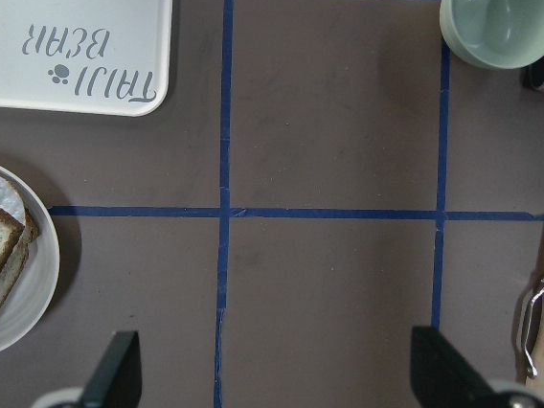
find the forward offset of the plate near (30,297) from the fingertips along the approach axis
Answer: 27.8 centimeters
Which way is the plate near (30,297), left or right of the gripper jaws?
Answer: left
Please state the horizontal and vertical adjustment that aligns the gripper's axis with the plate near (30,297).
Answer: left by 22.3 centimeters and down by 9.3 centimeters
